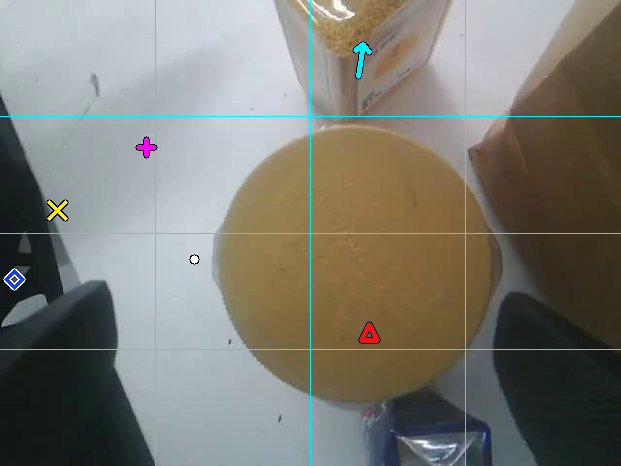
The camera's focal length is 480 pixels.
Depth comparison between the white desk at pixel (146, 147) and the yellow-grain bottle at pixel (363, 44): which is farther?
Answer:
white desk
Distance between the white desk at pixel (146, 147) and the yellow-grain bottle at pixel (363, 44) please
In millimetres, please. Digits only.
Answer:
193
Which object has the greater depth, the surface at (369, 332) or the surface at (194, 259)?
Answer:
surface at (194, 259)
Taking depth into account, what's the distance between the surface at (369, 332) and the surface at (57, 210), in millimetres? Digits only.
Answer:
277
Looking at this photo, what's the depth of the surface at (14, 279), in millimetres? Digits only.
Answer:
336
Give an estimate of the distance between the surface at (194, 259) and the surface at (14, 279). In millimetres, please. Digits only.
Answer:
128
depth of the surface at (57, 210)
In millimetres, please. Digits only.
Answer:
341
